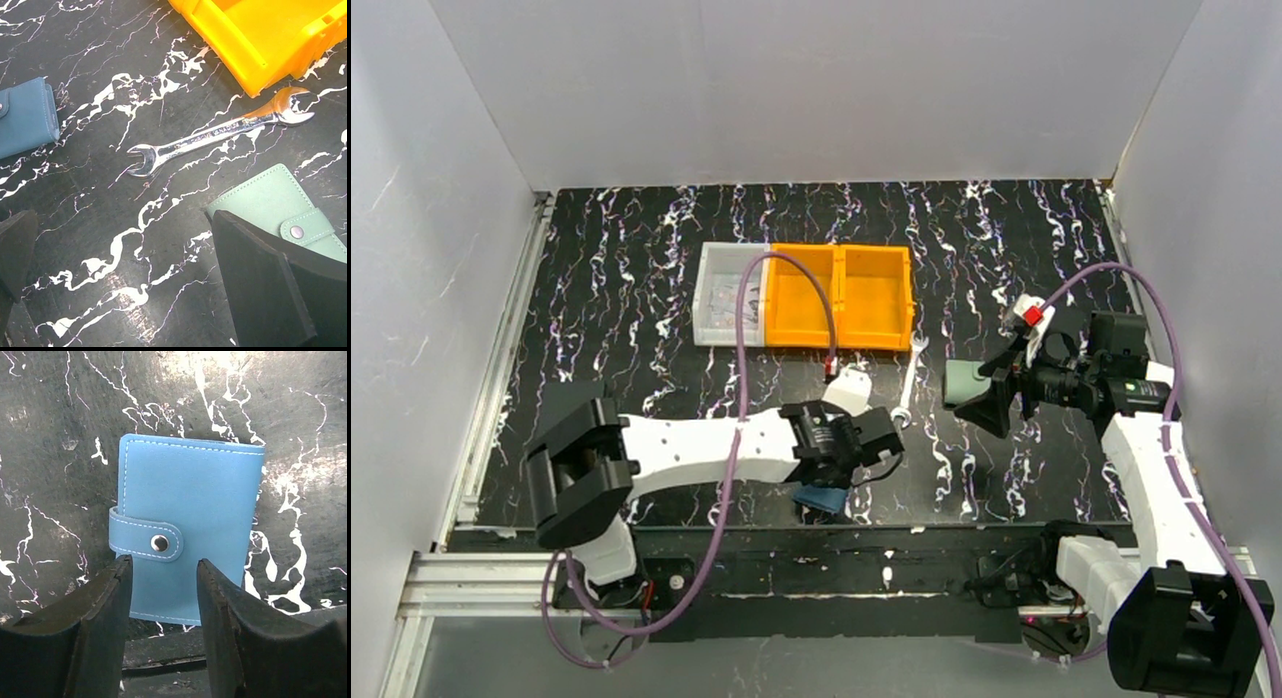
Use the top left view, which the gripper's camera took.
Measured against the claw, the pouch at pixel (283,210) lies right.
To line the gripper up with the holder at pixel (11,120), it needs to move 4 inches to the left.
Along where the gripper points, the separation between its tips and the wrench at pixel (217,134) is 6 inches.
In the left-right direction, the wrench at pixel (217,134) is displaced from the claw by 4 inches to the right.
